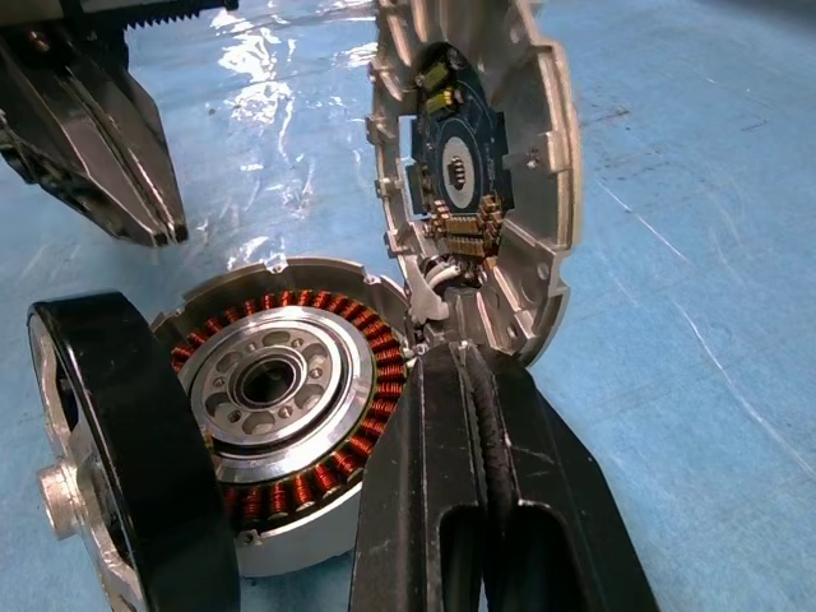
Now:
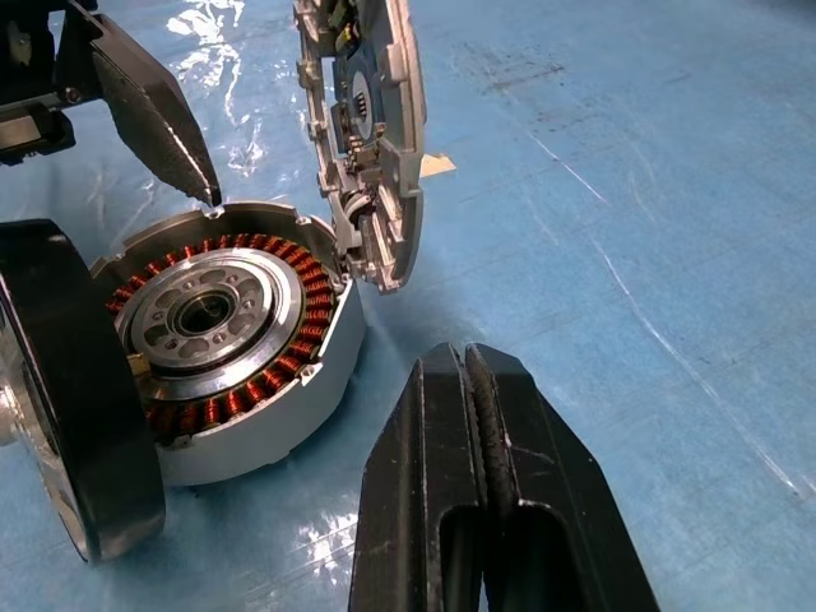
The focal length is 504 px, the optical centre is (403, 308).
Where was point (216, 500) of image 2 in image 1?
[274, 590]
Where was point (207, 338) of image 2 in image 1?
[272, 411]
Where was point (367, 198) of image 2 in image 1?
[457, 269]
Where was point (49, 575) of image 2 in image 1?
out of view
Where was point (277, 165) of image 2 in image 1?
[332, 208]
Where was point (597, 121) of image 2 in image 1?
[669, 170]
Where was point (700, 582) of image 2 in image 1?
out of view
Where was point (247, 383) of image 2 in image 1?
[316, 466]
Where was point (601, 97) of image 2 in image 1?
[671, 144]
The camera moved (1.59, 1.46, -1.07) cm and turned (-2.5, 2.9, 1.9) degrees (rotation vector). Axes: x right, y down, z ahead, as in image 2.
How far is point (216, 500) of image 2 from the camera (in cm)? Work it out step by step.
In image 1: (274, 590)
Lens distortion: small
Corrected for the turn = (274, 590) rotated by (2.5, -2.9, -1.9) degrees = (259, 570)
Disparity in y = 570 - 500 = 70 px
Pixels from centre = 570 - 308 = 262 px
Depth = (focal length * move down - pixels from centre * move ahead) / disparity = (504 * 1.46 - 262 * (-1.07)) / 70 = (735.84 - (-280.34)) / 70 = 1016.18 / 70 = 14.5 cm
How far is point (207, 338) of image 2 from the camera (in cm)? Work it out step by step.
In image 1: (272, 411)
Lens distortion: small
Corrected for the turn = (272, 411) rotated by (2.5, -2.9, -1.9) degrees = (249, 394)
Disparity in y = 394 - 338 = 56 px
Pixels from centre = 394 - 308 = 86 px
Depth = (focal length * move down - pixels from centre * move ahead) / disparity = (504 * 1.46 - 86 * (-1.07)) / 56 = (735.84 - (-92.02)) / 56 = 827.86 / 56 = 14.8 cm
